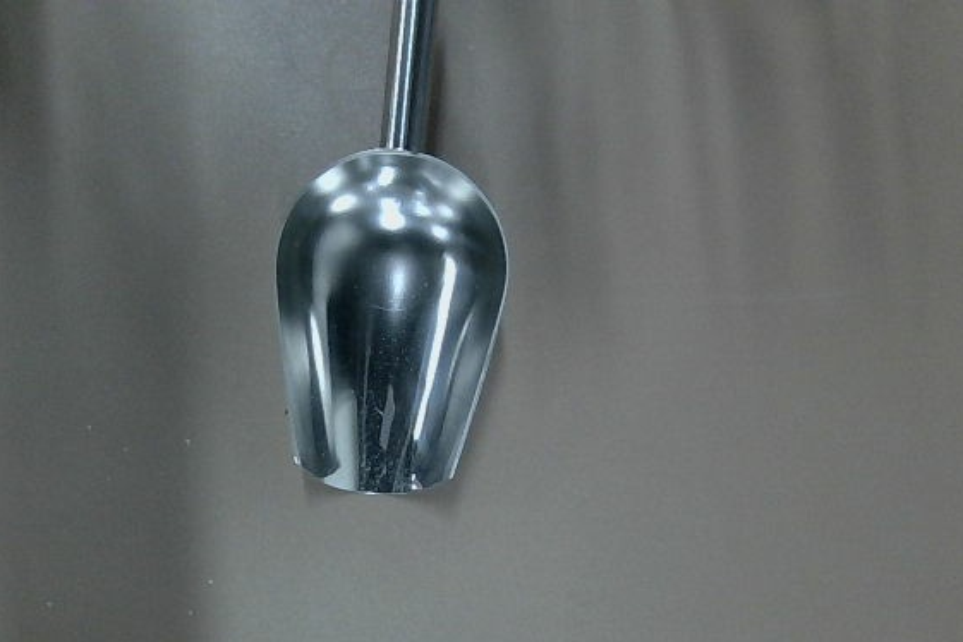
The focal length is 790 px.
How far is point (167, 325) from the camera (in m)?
0.356
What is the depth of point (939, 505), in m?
0.389
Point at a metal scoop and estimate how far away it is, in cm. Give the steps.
Pixel: (390, 248)
Edges: (391, 50), (391, 491)
Size in the image = 491 - 50 = 441 px
Actual size ≈ 18.5 cm
Distance from the camera = focal length × actual size / size in the image = 790 × 18.5 / 441 = 33.1 cm
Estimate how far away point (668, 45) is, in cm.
38.0
